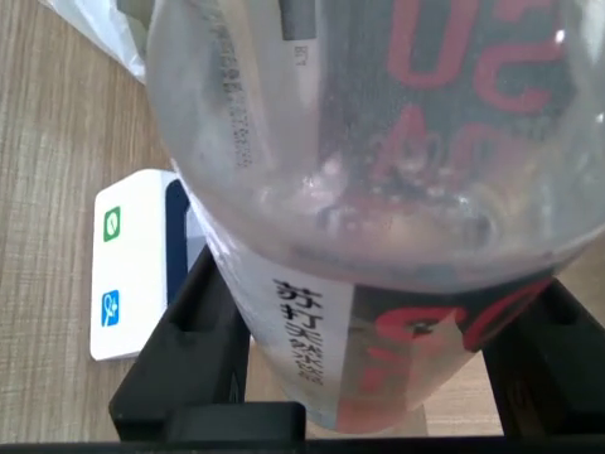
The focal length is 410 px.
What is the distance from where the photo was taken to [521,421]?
0.258 feet

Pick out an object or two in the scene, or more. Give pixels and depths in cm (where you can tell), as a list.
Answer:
- scanner (143,280): 19.0 cm
- bottle (407,189)

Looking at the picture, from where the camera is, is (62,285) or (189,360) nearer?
(189,360)

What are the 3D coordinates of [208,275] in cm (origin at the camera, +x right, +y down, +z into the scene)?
(-2.1, 1.1, 9.5)

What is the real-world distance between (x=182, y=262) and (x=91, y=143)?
10.2 centimetres

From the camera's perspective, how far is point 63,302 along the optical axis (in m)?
0.21

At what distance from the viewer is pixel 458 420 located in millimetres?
393

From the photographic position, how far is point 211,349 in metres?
0.08

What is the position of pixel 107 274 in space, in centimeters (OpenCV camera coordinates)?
(-9.7, 2.4, 21.0)

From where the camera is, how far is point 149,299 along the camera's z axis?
0.19m

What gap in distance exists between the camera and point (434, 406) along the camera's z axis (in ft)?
1.35

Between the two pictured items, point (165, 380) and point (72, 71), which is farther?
point (72, 71)

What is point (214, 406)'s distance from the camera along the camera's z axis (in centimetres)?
6.5

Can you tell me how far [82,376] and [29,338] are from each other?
1.23 inches

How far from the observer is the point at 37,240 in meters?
0.21

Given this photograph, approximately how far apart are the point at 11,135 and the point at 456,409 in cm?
41.7

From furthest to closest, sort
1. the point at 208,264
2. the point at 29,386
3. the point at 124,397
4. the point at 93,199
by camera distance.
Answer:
1. the point at 93,199
2. the point at 29,386
3. the point at 208,264
4. the point at 124,397

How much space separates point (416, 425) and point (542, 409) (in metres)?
0.40
